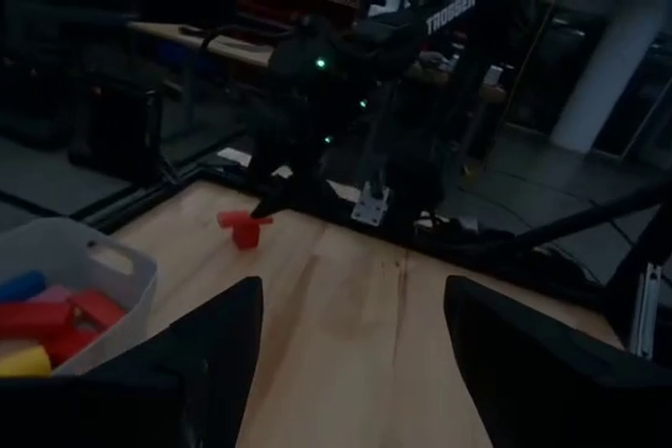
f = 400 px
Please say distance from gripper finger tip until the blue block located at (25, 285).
39.1 cm.
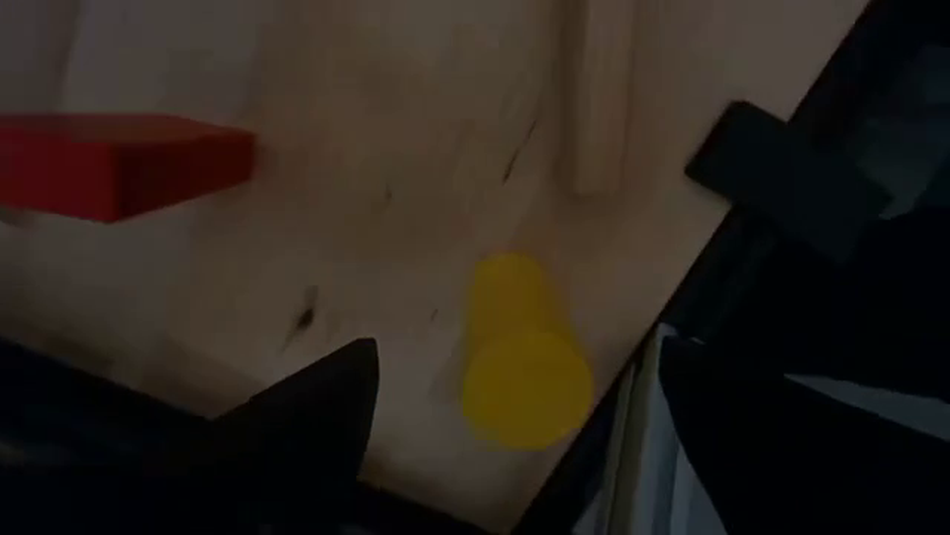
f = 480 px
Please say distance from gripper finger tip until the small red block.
9.8 cm.
